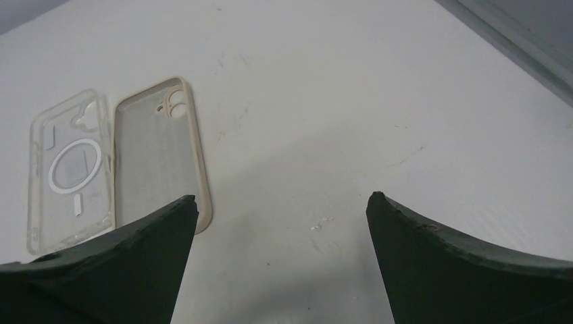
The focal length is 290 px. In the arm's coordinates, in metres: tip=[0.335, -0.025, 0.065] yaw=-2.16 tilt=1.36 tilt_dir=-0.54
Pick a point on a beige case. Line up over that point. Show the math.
Beige case: pixel (158, 165)
Where the gripper would land: (305, 225)
Error right in the image: about -0.122 m
Error up in the image: about 0.058 m
Image right, in the arm's axes = (cos(yaw), sin(yaw)) = (cos(-2.16), sin(-2.16)) = (-0.556, -0.831)
Image up, in the arm's axes = (-sin(yaw), cos(yaw)) = (0.831, -0.556)
Move = error right * image right + error up * image up = -0.122 * (-0.556, -0.831) + 0.058 * (0.831, -0.556) = (0.116, 0.069) m
Target = tip + move = (0.335, -0.025) + (0.116, 0.069) = (0.451, 0.044) m
Distance to move = sqrt(0.116^2 + 0.069^2) = 0.135 m
Lined up to begin with (within 0.02 m)? 0.135 >= 0.02, so no
